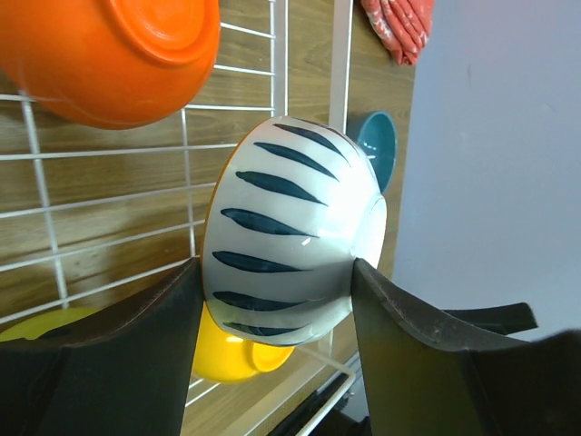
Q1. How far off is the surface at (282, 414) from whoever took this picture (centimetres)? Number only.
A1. 49.0

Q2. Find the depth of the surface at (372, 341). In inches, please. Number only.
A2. 4.2

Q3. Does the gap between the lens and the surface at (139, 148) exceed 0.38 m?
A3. no

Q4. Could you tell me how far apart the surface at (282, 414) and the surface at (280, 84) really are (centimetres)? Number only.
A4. 43.1

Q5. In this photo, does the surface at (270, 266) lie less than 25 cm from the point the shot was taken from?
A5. yes

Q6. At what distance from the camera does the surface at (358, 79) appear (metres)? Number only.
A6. 0.461

